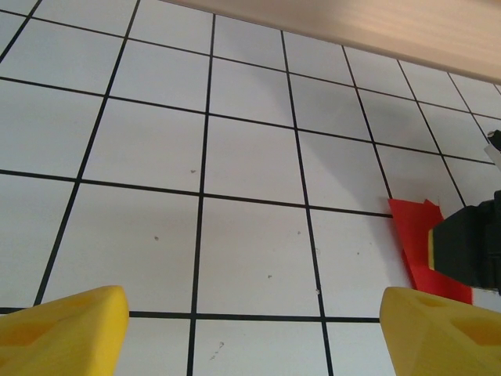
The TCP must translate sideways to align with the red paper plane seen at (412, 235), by 15.7 cm to the right.
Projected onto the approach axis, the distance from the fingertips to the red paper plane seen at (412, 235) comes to 18.2 cm.
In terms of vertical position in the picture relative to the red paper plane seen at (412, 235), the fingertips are further down.
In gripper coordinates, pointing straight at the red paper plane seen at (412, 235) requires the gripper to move down.
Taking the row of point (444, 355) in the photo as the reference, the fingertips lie above it.
